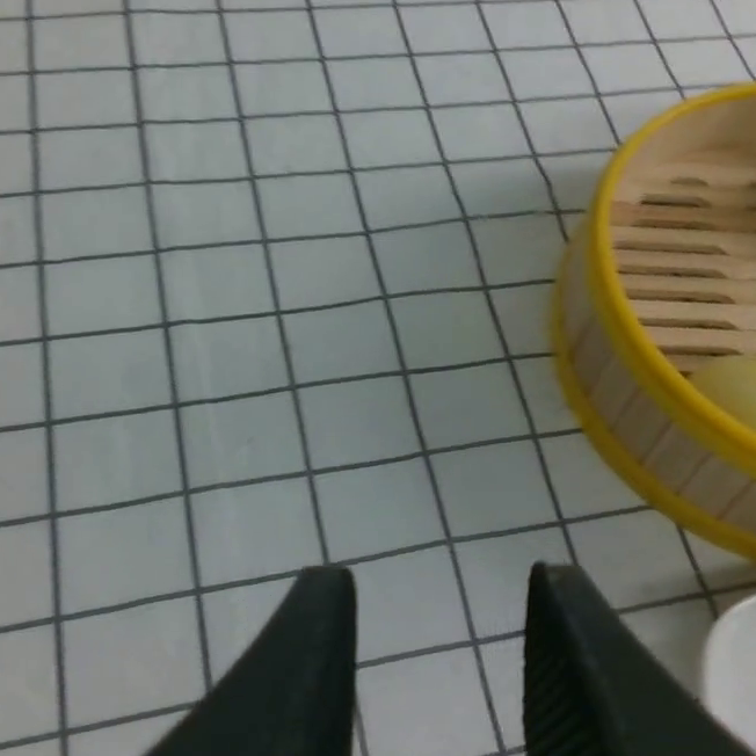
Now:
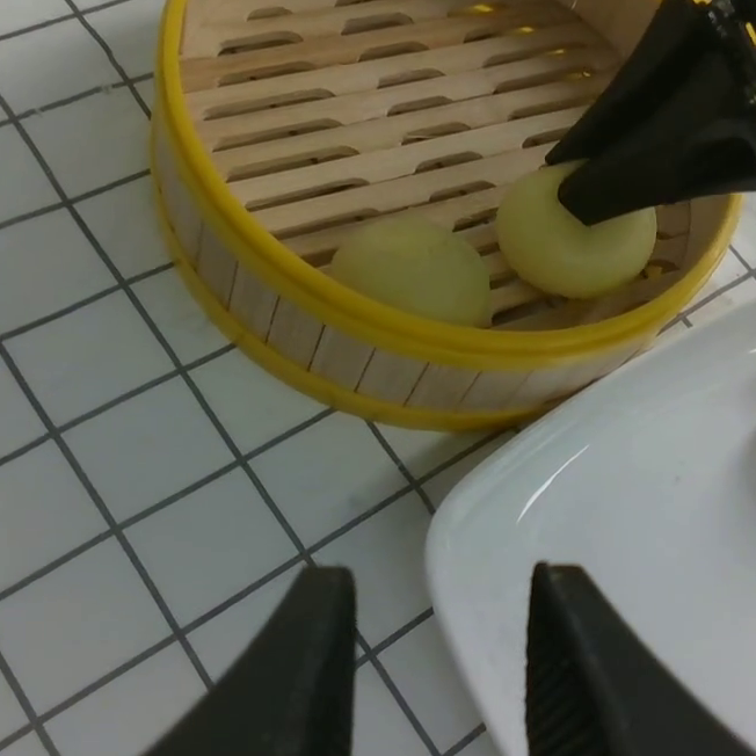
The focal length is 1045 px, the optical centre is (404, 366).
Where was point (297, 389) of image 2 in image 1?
[624, 480]
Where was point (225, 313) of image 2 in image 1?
[584, 400]
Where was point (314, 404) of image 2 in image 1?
[635, 497]
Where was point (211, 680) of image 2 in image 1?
[491, 686]
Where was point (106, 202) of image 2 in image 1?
[514, 295]
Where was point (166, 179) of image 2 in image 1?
[570, 285]
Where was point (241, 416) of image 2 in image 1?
[571, 488]
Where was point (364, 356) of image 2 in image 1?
[695, 460]
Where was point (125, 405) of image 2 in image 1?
[484, 449]
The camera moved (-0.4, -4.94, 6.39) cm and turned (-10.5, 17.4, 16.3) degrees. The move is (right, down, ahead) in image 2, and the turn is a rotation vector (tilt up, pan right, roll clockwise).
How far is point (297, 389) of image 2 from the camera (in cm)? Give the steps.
Same point in image 1: (624, 480)
Lens distortion: small
With the camera's turn undone = (624, 480) rotated by (10.5, -17.4, -16.3) degrees = (302, 268)
Parallax in y = 268 - 389 = -121 px
Pixels from centre = 268 - 366 = -98 px
Depth = (focal length * move down - pixels from centre * move ahead) / parallax = (1045 * (-4.94) - (-98) * 6.39) / (-121) = (-5162.3 - (-626.22)) / (-121) = -4536.08 / (-121) = 37.5 cm
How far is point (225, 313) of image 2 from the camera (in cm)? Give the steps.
Same point in image 1: (584, 400)
Lens distortion: small
With the camera's turn undone = (584, 400) rotated by (10.5, -17.4, -16.3) degrees = (242, 202)
Parallax in y = 202 - 313 = -111 px
Pixels from centre = 202 - 366 = -164 px
Depth = (focal length * move down - pixels from centre * move ahead) / parallax = (1045 * (-4.94) - (-164) * 6.39) / (-111) = (-5162.3 - (-1047.96)) / (-111) = -4114.34 / (-111) = 37.1 cm
